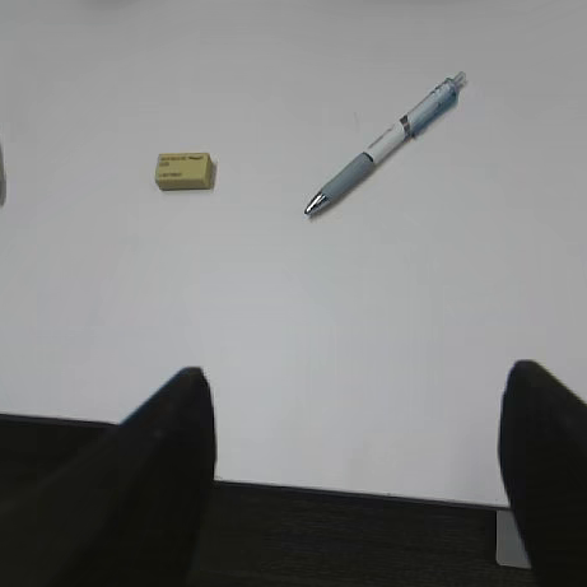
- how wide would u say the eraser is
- ~0.9 inches
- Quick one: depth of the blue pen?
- ~15.3 inches
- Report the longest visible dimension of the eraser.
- ~1.4 inches
